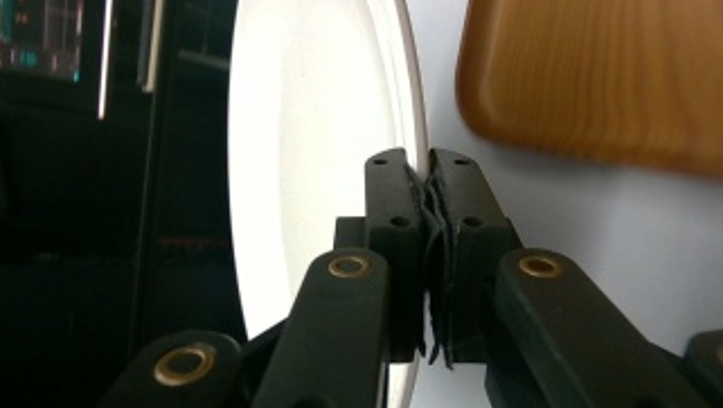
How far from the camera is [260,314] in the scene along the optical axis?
0.814 feet

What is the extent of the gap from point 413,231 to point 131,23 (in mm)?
1519

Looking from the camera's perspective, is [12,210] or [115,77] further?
[12,210]

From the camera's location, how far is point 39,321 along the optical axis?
59.71 inches

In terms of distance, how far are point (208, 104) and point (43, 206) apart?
2.182ft

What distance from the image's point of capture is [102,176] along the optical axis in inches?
66.79

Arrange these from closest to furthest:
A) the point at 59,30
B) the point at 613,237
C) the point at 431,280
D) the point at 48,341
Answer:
the point at 431,280 < the point at 613,237 < the point at 59,30 < the point at 48,341

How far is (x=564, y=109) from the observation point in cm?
18.7

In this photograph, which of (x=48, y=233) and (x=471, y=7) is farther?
(x=48, y=233)

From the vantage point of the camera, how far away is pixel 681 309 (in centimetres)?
14.6

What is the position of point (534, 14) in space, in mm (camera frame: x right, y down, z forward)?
(74, -80, 205)

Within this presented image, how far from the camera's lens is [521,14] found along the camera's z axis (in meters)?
0.212

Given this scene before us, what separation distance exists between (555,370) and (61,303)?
179.6cm

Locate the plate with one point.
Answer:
[314,167]

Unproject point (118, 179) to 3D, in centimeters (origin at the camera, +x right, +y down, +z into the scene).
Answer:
(-83.0, -8.4, 171.3)

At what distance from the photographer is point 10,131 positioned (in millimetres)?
1568

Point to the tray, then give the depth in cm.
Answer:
[685, 43], 14.7 cm

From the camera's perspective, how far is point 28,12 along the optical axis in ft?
4.244

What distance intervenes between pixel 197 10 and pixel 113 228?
81.2cm
